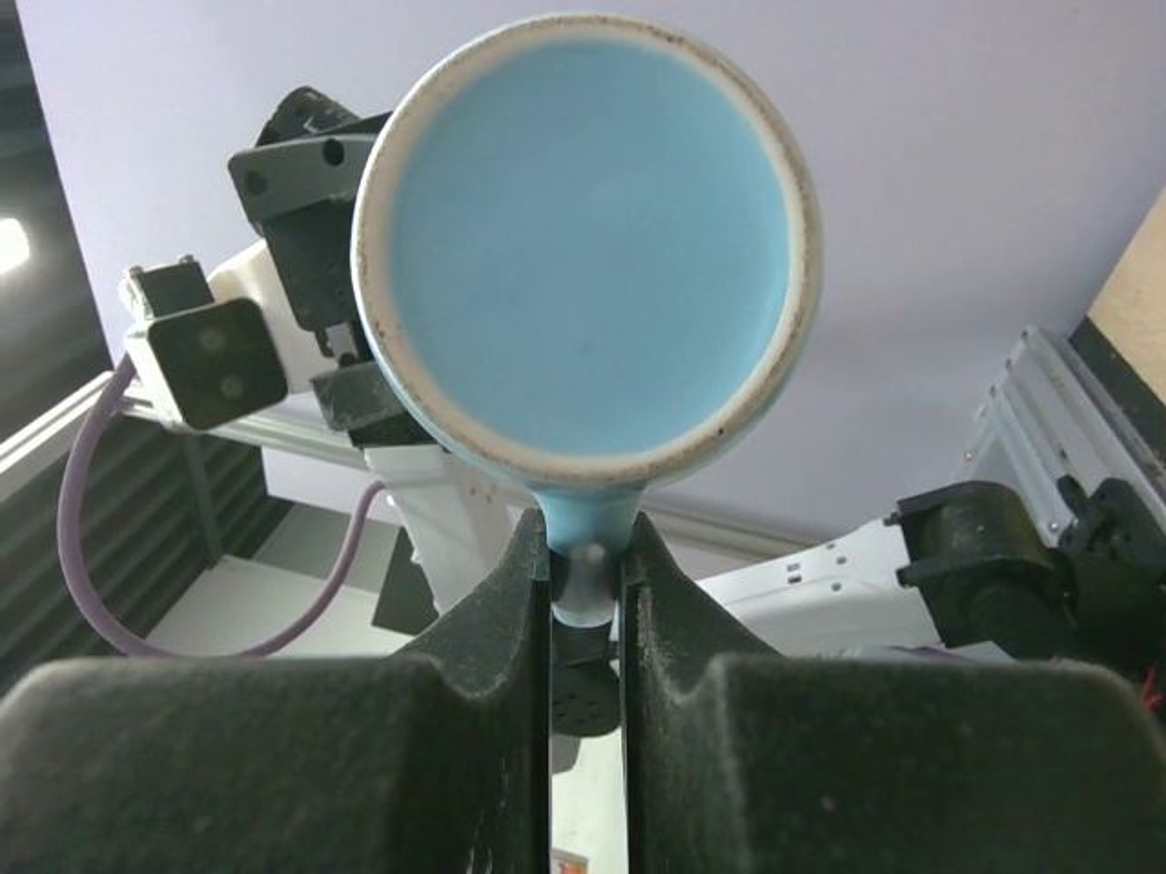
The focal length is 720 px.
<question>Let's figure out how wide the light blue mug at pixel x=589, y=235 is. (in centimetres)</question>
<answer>around 6 centimetres</answer>
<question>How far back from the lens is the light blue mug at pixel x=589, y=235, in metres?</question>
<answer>around 0.09 metres</answer>
